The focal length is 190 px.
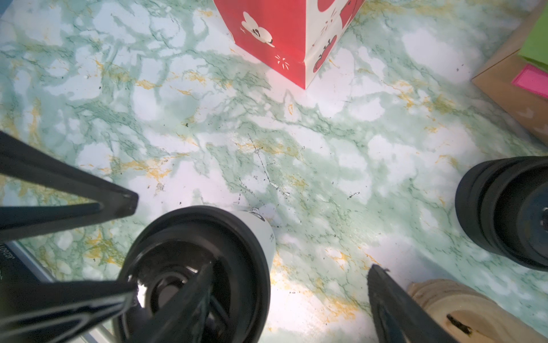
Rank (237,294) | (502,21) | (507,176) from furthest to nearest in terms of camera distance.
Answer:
(502,21)
(507,176)
(237,294)

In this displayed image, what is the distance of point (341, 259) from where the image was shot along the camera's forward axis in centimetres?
20.6

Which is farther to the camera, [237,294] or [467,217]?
[467,217]

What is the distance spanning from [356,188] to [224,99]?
18.7 cm

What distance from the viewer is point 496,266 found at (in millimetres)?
192

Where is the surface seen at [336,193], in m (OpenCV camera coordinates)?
(0.052, 0.029, 0.213)

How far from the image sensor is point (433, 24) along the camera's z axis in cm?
22.2

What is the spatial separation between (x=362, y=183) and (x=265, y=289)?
0.150m

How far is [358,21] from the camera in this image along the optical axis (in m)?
0.231

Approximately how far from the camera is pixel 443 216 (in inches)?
7.92

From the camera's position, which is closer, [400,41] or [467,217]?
[467,217]

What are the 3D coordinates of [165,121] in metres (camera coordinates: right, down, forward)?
(-0.156, -0.053, 0.241)

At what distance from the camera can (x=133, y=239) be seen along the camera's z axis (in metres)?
0.229

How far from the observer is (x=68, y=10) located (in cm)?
27.1

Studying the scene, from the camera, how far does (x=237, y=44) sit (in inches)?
9.42

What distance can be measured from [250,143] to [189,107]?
3.60 inches

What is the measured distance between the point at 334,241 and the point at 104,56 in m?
0.373
